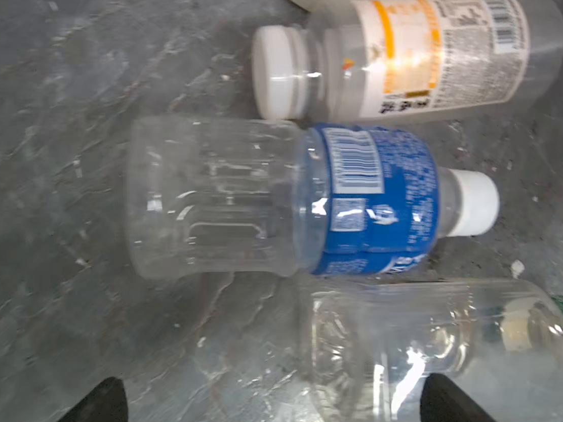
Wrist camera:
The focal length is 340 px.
(1) Compared with the blue label at [382, 208], does the orange-and-white label at [446, 46] have more room between it and the photo's top edge? Answer in JSON.
Solution: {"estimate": "no"}
(2) If this photo were printed and then turned round through a full circle, which side would the orange-and-white label at [446, 46] be on, left or right? Answer in JSON.
Solution: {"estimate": "right"}
(3) Discarding the one that sits higher in the picture, which of the blue-labelled bottle at [277, 198] or the orange-and-white label at [446, 46] is kept? Answer in JSON.
Solution: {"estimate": "the blue-labelled bottle"}
(4) Which of the blue label at [382, 208] or the blue-labelled bottle at [277, 198] would a right-to-left scan of the image pass over second? Answer in JSON.
Solution: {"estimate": "the blue-labelled bottle"}
(5) If a detector's box slid from the blue-labelled bottle at [277, 198] onto the orange-and-white label at [446, 46] by mistake, did it slide right or left? Answer in JSON.
Solution: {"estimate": "right"}
